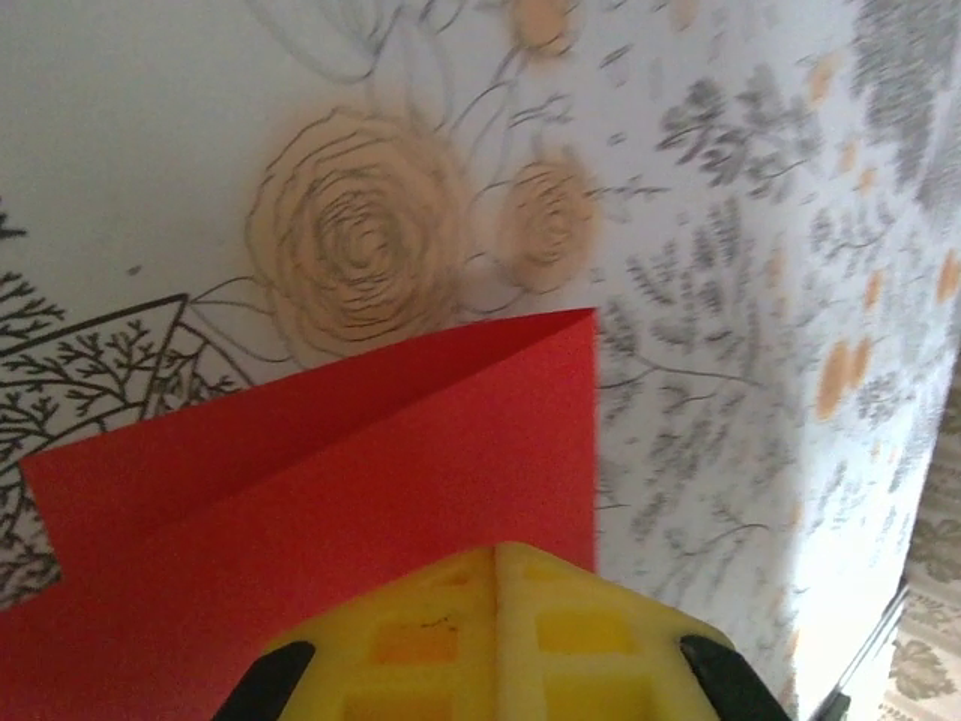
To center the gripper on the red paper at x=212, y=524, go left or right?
Left.
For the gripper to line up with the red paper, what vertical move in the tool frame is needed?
Up by 2.3 cm.
